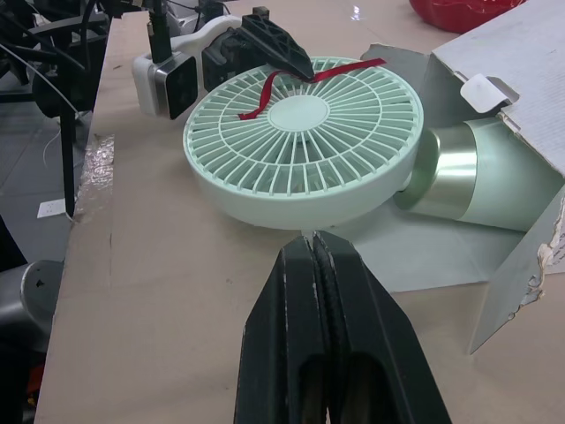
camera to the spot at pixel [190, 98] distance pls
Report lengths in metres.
0.29 metres
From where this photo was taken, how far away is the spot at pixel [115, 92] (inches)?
15 inches
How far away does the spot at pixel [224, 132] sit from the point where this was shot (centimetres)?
21 centimetres
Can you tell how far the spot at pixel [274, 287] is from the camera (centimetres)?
7 centimetres
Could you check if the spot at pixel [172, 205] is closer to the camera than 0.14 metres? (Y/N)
N
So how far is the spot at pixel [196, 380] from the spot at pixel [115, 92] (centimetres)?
34 centimetres
